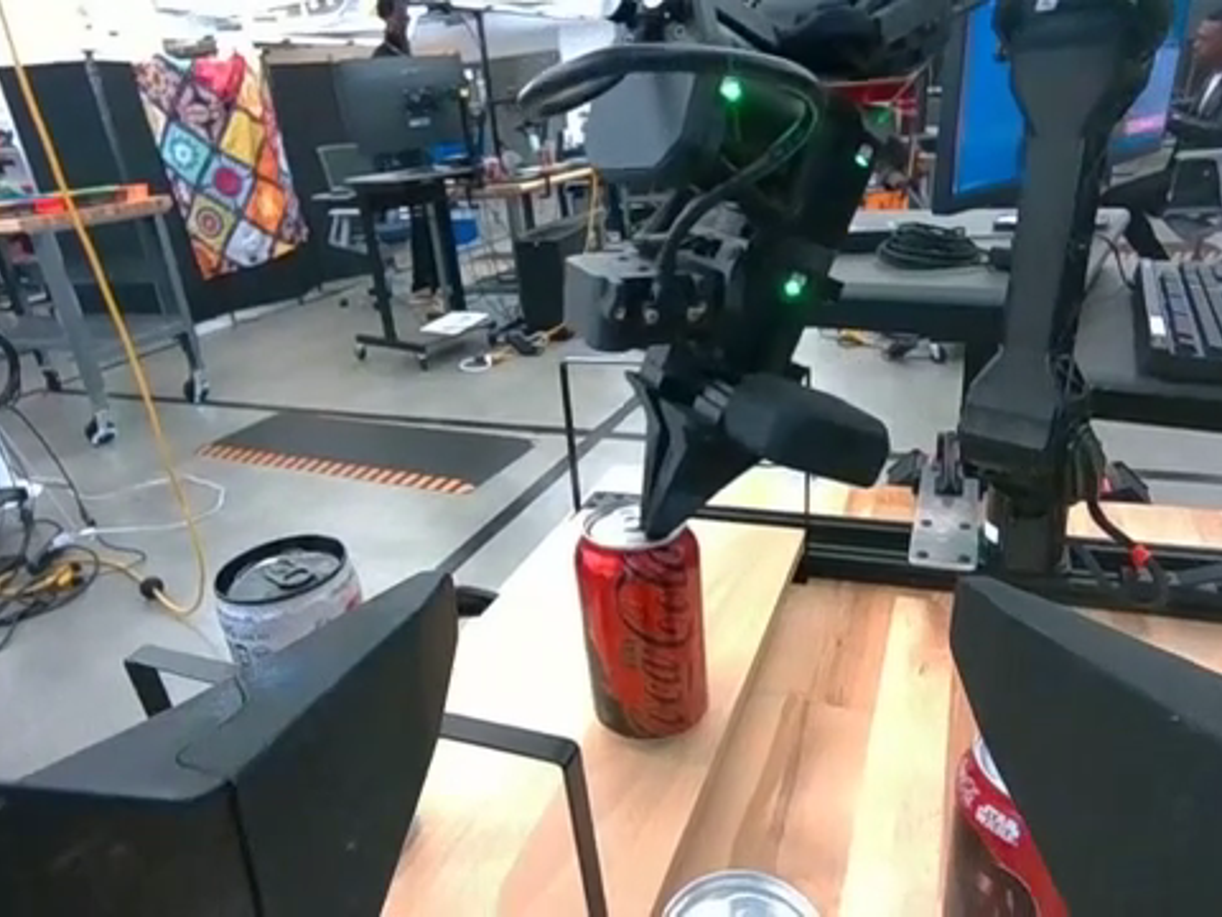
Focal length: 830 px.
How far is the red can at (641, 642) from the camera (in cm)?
45.0
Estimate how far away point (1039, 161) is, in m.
0.51
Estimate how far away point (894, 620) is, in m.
0.61
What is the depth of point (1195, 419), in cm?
82.0
